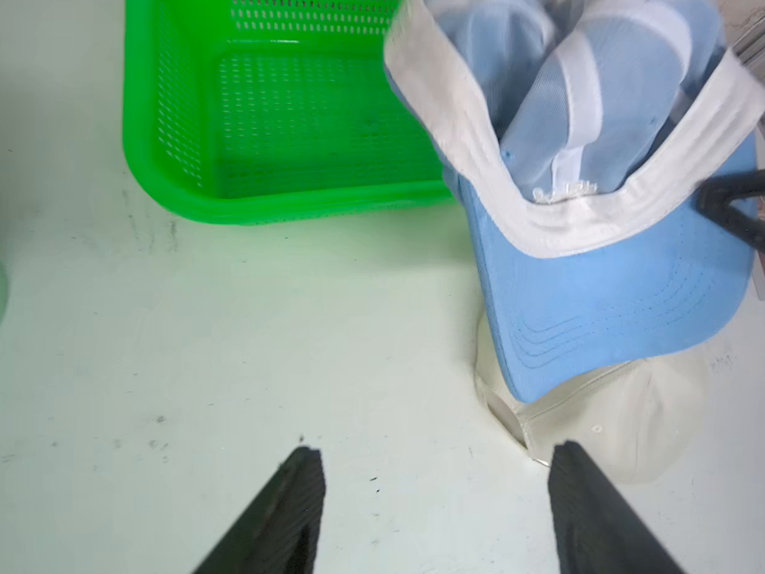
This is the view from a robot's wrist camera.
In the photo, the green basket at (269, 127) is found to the left of the gripper.
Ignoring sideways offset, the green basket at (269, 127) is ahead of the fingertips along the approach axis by 347mm.
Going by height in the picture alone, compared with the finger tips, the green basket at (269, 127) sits higher.
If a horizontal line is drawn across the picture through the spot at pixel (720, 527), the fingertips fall above it.
